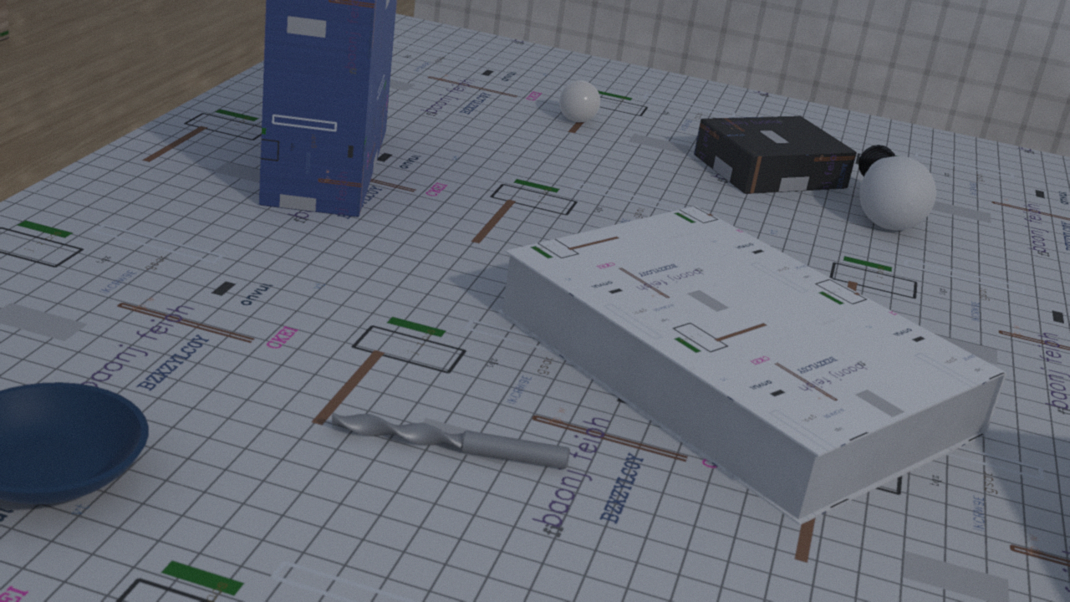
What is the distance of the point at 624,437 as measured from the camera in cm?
59.0

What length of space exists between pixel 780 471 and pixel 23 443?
309 millimetres

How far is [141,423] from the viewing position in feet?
1.704

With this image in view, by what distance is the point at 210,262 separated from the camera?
688 millimetres

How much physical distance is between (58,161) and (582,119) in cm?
230.6

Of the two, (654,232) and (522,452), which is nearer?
(522,452)

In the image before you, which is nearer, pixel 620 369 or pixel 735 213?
pixel 620 369

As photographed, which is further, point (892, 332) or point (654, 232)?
point (654, 232)

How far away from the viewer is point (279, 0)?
2.305ft

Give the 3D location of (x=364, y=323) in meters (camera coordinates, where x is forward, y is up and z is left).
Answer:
(0.651, -0.011, 0.085)

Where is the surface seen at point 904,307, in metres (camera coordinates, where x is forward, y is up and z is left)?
(0.749, -0.004, -0.211)

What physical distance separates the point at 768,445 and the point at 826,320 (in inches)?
4.33

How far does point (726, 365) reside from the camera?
58.7cm

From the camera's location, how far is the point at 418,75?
3.294ft

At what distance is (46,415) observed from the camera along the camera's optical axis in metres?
0.532

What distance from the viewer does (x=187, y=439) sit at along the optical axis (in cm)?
54.5

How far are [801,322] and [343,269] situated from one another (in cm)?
24.2
